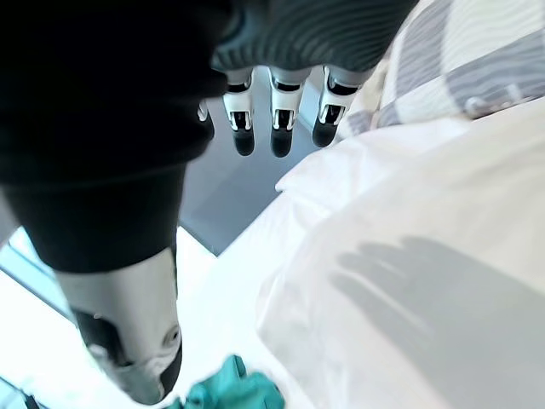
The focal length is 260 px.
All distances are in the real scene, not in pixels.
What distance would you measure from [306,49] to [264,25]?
15 mm

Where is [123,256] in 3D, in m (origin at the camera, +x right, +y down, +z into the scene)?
(-0.034, 0.010, 0.061)

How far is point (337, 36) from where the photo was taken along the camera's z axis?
0.068 m

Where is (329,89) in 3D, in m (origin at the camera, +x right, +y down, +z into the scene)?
(0.035, -0.067, 0.138)

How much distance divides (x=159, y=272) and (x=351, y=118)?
75.3cm

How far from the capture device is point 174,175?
0.199ft

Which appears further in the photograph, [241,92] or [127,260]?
[241,92]

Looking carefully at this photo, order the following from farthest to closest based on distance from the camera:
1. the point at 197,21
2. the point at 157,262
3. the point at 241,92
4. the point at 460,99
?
the point at 460,99, the point at 241,92, the point at 157,262, the point at 197,21

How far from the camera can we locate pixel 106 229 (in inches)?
2.24

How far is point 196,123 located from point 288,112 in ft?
0.397

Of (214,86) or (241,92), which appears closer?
(214,86)

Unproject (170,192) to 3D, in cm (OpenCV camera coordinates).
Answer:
(-2.3, -0.5, 6.2)

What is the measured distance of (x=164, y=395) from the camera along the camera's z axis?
0.278 feet

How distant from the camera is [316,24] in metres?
0.063

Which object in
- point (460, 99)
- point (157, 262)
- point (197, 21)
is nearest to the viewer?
point (197, 21)

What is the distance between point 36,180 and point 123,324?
4.1 centimetres

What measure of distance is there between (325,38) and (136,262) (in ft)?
0.248

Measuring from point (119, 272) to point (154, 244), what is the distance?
0.40 inches

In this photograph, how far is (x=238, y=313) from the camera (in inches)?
23.52

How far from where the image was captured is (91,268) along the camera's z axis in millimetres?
61

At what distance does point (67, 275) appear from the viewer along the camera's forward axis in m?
0.061

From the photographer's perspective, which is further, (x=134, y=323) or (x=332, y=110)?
(x=332, y=110)

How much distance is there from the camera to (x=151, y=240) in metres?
0.063
